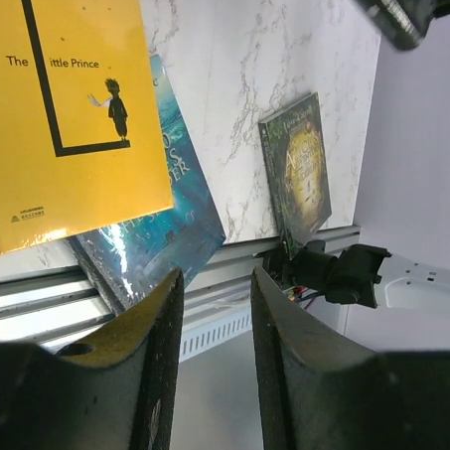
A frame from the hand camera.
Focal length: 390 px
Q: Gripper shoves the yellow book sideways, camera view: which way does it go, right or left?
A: Left
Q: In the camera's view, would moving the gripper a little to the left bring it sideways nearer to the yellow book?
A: Yes
